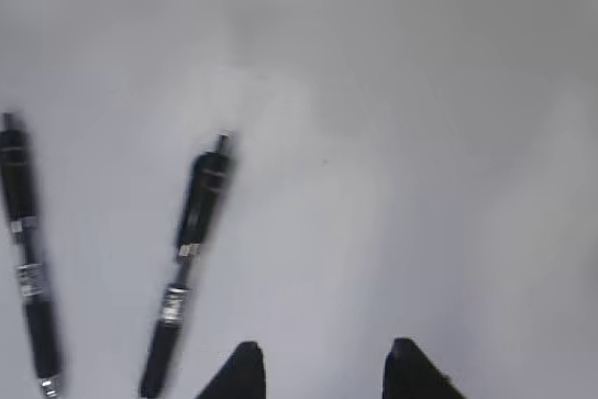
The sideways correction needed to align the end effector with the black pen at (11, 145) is 148 millimeters to the left.
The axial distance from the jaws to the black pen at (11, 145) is 166 millimeters.
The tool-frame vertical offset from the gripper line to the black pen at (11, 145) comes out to 6 millimeters up.
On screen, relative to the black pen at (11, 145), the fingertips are lower.
